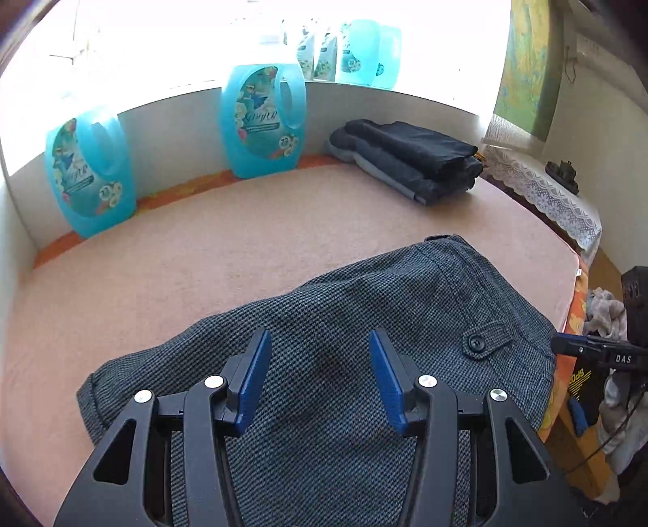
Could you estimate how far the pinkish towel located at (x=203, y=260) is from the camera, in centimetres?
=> around 25.2 cm
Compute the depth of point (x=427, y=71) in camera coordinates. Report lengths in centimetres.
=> around 54.1 cm
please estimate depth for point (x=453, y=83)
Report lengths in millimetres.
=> around 591 mm
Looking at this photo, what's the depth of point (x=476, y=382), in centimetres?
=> around 14.0 cm
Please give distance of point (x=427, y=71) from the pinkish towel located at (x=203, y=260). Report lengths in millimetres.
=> around 812 mm
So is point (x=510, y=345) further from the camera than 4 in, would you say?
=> yes
